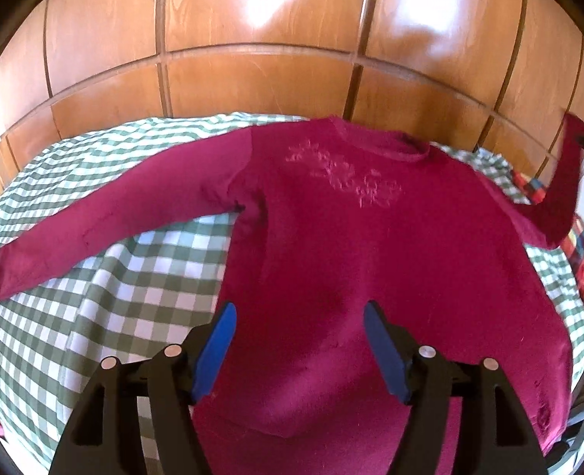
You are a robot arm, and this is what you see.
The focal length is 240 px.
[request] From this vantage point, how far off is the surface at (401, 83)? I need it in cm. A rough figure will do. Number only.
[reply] 38
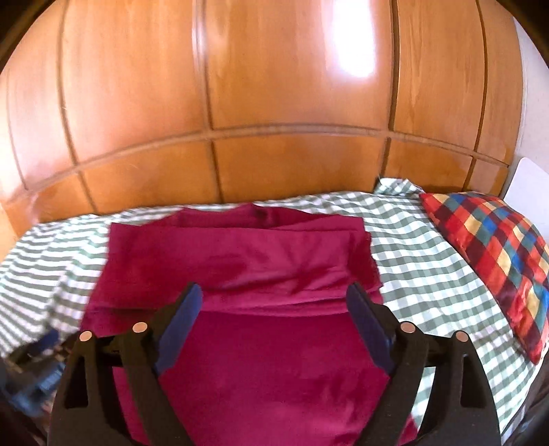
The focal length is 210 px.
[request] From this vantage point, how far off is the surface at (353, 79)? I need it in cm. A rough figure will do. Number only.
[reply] 32
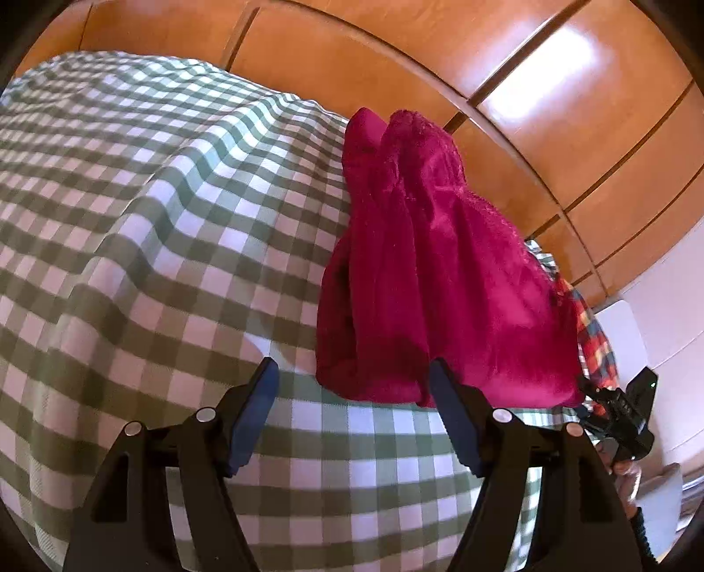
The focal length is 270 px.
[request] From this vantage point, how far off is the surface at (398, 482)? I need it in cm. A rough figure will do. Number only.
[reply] 12
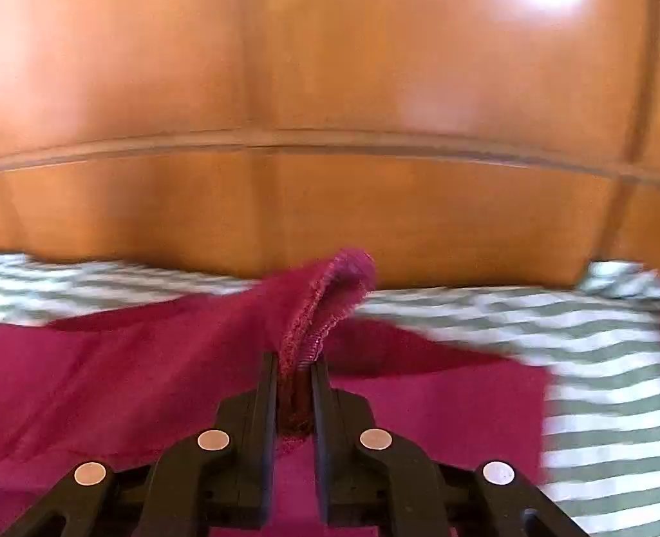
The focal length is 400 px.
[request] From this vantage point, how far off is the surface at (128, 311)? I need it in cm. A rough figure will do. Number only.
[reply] 31
